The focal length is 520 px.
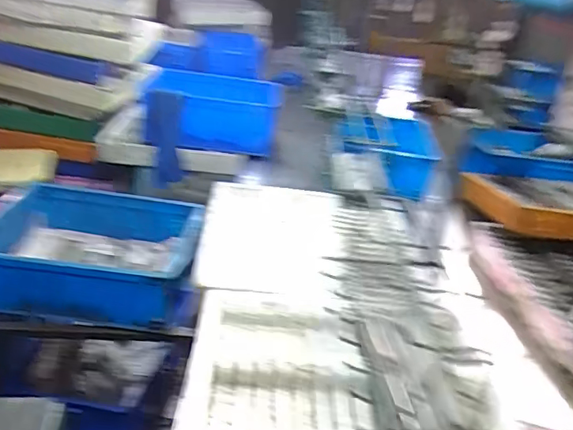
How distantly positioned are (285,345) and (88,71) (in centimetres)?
136.3

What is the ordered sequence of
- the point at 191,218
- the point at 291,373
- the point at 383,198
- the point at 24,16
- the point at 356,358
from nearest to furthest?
1. the point at 291,373
2. the point at 356,358
3. the point at 383,198
4. the point at 191,218
5. the point at 24,16

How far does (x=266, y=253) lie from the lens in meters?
1.42

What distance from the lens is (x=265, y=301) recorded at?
1.07m

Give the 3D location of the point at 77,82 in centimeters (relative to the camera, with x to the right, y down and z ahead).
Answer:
(-75.6, -47.8, 185.8)

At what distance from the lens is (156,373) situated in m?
1.61

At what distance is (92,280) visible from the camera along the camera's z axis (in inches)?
43.76

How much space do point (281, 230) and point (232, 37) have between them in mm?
1598

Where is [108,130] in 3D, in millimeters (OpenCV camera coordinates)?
(-655, -310, 1897)

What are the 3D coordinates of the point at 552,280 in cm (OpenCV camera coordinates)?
(70.6, 17.4, 137.9)

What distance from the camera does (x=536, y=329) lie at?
119.0cm

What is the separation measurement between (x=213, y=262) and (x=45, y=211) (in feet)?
1.52

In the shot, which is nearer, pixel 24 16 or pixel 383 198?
pixel 383 198

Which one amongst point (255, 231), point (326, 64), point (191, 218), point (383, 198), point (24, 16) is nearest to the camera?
point (383, 198)

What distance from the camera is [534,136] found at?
203.2 cm

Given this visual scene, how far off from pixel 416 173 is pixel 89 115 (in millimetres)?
1213

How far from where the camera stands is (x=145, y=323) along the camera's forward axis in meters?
1.16

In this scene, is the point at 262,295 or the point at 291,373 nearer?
the point at 291,373

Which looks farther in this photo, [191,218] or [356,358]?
[191,218]

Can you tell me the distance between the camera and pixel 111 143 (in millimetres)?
1900

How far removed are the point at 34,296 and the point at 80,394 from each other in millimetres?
295

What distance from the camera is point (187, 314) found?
3.755ft

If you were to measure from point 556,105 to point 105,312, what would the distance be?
1.85 m
